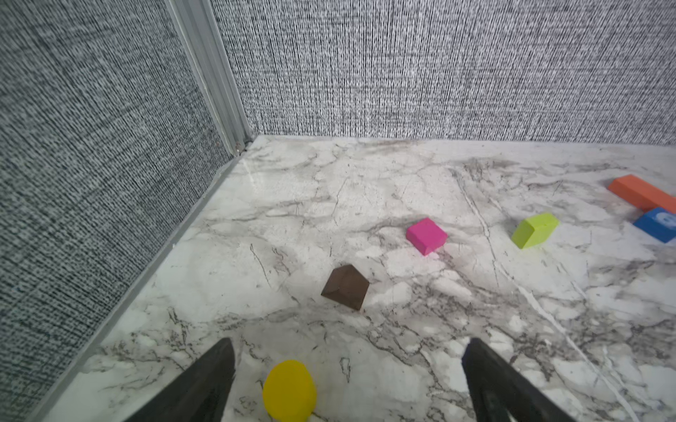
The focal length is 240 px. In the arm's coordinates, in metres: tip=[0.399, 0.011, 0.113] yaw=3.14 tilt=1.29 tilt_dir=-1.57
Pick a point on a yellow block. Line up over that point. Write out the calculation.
Yellow block: pixel (289, 390)
Spot straight below the gripper: (350, 411)
Error right in the picture ≈ -0.038 m
Error up in the picture ≈ 0.005 m
Picture right, in the arm's axes = (cos(yaw), sin(yaw)) = (cos(3.14), sin(3.14)) = (-1.000, 0.002)
Picture up, in the arm's axes = (-sin(yaw), cos(yaw)) = (-0.002, -1.000)
Move = error right · picture right + error up · picture up = -0.038 · (-1.000, 0.002) + 0.005 · (-0.002, -1.000) = (0.038, -0.005) m
New position = tip + move = (0.399, 0.011) + (0.038, -0.005) = (0.437, 0.006) m
Distance to move = √(0.038² + (-0.005)²) = 0.038 m
Lined up before moving (within 0.02 m)? 0.038 ≥ 0.02, so no
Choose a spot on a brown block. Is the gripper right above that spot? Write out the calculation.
Brown block: pixel (345, 287)
Spot straight below the gripper: (350, 411)
Error right in the picture ≈ -0.002 m
Error up in the picture ≈ 0.079 m
Picture right, in the arm's axes = (cos(yaw), sin(yaw)) = (cos(3.14), sin(3.14)) = (-1.000, 0.002)
Picture up, in the arm's axes = (-sin(yaw), cos(yaw)) = (-0.002, -1.000)
Move = error right · picture right + error up · picture up = -0.002 · (-1.000, 0.002) + 0.079 · (-0.002, -1.000) = (0.002, -0.079) m
New position = tip + move = (0.399, 0.011) + (0.002, -0.079) = (0.401, -0.068) m
Distance to move = √(0.002² + (-0.079)²) = 0.079 m
Lined up (within 0.02 m)? 0.079 ≥ 0.02, so no
